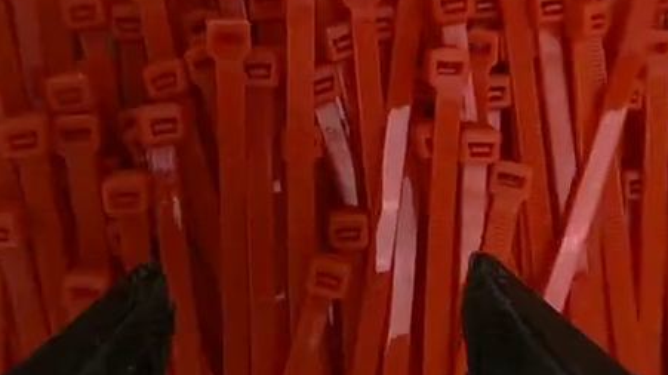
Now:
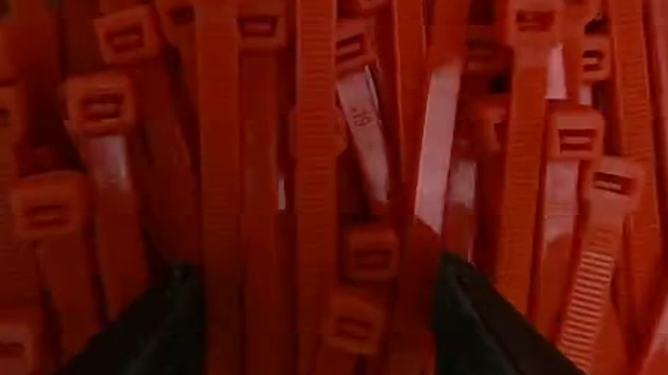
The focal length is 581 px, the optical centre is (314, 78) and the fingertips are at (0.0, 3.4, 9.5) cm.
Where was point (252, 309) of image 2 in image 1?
[257, 268]
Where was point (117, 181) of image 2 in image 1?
[170, 176]
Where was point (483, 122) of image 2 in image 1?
[417, 137]
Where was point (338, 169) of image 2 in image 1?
[315, 168]
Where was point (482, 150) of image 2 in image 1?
[416, 157]
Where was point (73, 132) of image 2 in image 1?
[135, 143]
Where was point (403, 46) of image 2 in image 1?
[363, 84]
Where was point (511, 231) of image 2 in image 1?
[437, 215]
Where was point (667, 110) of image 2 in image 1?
[552, 128]
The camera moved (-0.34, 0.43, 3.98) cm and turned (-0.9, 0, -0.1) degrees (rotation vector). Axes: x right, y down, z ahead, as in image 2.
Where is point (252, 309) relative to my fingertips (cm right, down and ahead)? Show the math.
In image 1: (257, 268)
Lens distortion: small
Without the rotation = (257, 268) rotated by (0.9, 0, 0.1) degrees = (257, 258)
Shift in y = 258 − 309 = -51 px
Pixels from centre = 258 − 78 = 180 px
Depth = (focal length × move down − pixels from centre × move ahead) / shift = (581 × 0.43 − 180 × 3.98) / (-51) = (249.83 − 716.4) / (-51) = -466.57 / (-51) = 9.1 cm
Right of the camera = (x − centre x) × depth / focal length = (252 − 314) × 9.1 / 581 = -1.0 cm
Down from the camera = (y − centre y) × depth / focal length = (309 − 78) × 9.1 / 581 = 3.6 cm
Offset = (right, down, depth) − fingertips = (-1.0, 3.6, 9.1) − (0.0, 3.4, 9.5) = (-1.0, 0.2, -0.4) cm
Would the fingertips close on that exact spot? yes
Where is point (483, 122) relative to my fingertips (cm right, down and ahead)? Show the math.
In image 1: (417, 137)
Lens distortion: small
Without the rotation = (417, 137) rotated by (0.9, 0, 0.1) degrees = (417, 128)
Shift in x = 417 − 483 = -66 px
Pixels from centre = 417 − 314 = 103 px
Depth = (focal length × move right − pixels from centre × move ahead) / shift = (581 × (-0.34) − 103 × 3.98) / (-66) = (-197.54 − 409.94) / (-66) = -607.48 / (-66) = 9.2 cm
Right of the camera = (x − centre x) × depth / focal length = (483 − 314) × 9.2 / 581 = 2.7 cm
Down from the camera = (y − centre y) × depth / focal length = (122 − 78) × 9.2 / 581 = 0.7 cm
Offset = (right, down, depth) − fingertips = (2.7, 0.7, 9.2) − (0.0, 3.4, 9.5) = (2.7, -2.7, -0.3) cm
Would the fingertips close on that exact spot? no
